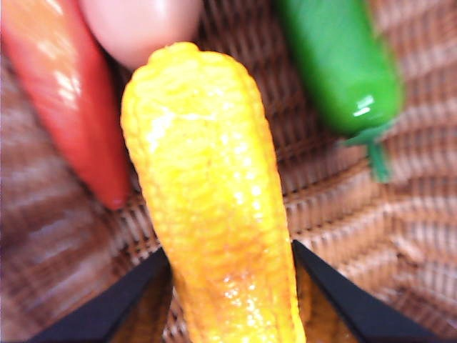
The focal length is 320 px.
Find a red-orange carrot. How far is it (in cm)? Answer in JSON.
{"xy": [64, 107], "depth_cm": 12.6}
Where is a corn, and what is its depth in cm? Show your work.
Position in the image: (213, 208)
Edge pixels: (150, 217), (280, 182)
Apparent size = sqrt((280 - 150)^2 + (217 - 182)^2) = 135 px
Actual size ≈ 4.1 cm
Depth = focal length * actual size / apparent size = 320 * 4.1 / 135 = 9.7 cm
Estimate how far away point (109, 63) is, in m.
0.132
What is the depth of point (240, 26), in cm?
15.1
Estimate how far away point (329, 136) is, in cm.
15.7
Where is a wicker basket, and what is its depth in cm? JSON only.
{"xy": [400, 235], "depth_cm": 16.2}
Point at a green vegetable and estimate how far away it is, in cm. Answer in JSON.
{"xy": [342, 64], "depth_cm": 12.2}
